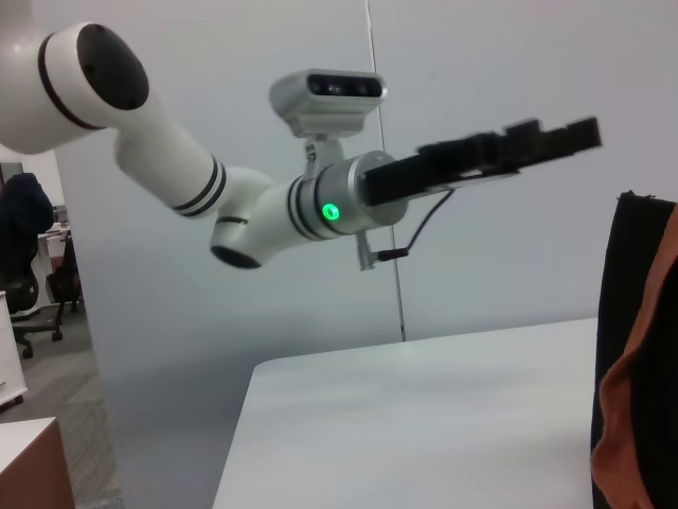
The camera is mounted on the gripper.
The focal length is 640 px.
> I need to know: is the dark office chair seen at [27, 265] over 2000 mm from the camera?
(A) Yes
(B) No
A
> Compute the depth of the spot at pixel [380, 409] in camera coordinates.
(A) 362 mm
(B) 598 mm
B
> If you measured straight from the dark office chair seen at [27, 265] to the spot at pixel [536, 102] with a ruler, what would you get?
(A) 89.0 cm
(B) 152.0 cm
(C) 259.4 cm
C
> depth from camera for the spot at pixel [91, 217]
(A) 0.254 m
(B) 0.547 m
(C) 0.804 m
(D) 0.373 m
C
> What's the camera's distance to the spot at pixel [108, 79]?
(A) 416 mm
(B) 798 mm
A
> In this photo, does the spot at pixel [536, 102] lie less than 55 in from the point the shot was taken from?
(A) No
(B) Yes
B
